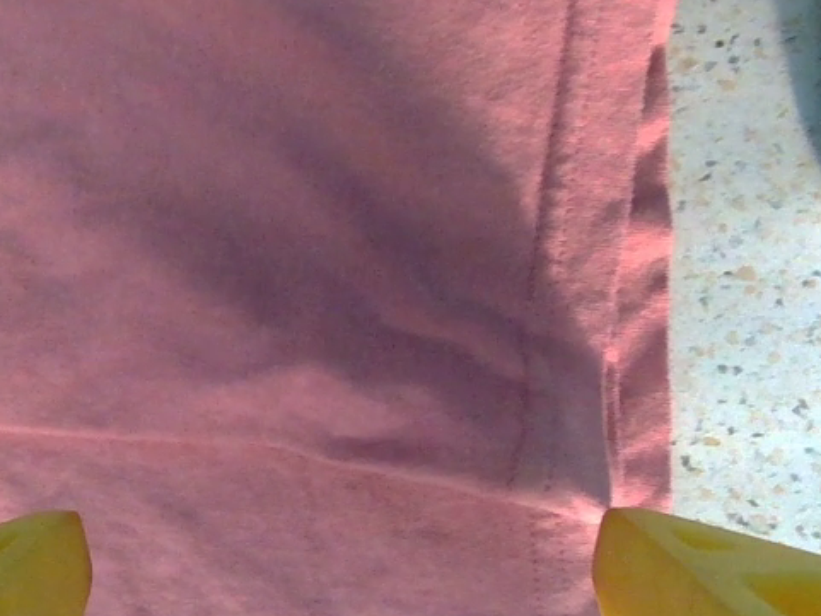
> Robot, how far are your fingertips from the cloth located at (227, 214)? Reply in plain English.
The cloth located at (227, 214) lies roughly 3.6 inches from the fingertips.
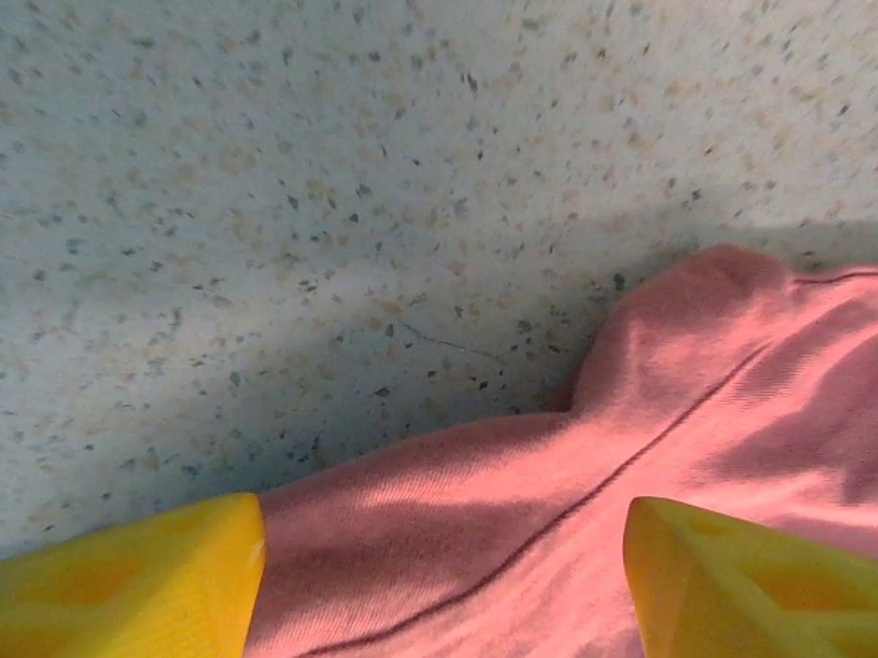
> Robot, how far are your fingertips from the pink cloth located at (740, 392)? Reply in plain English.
The pink cloth located at (740, 392) lies roughly 3.4 inches from the fingertips.
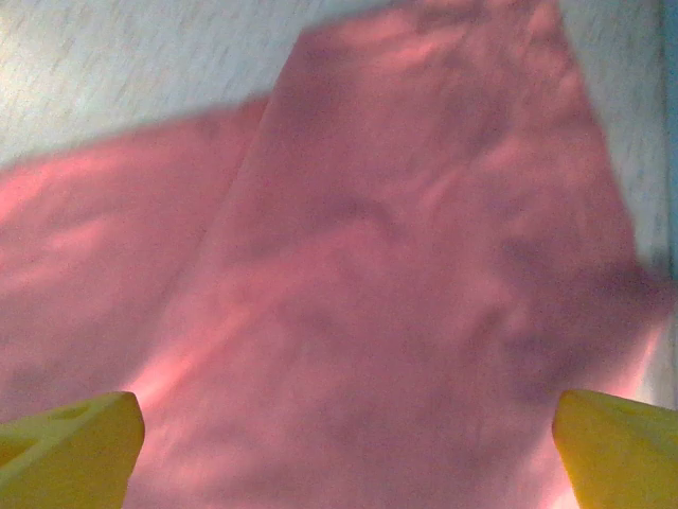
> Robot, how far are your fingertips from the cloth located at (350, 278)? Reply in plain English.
The cloth located at (350, 278) lies roughly 4.8 inches from the fingertips.
